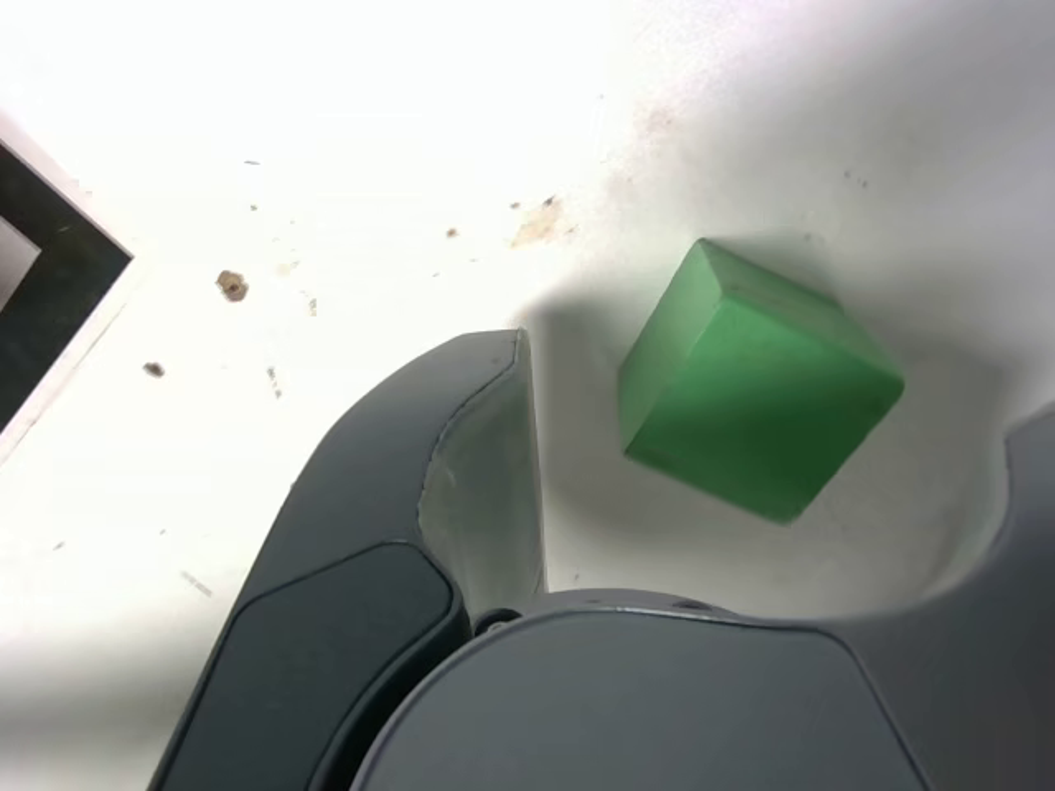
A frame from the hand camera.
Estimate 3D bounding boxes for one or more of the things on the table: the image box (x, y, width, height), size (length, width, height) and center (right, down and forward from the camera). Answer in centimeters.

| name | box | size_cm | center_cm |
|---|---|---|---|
| green cube | [618, 241, 285, 281] | [4.1, 3.9, 4.1] | [4.6, -0.6, 14.1] |

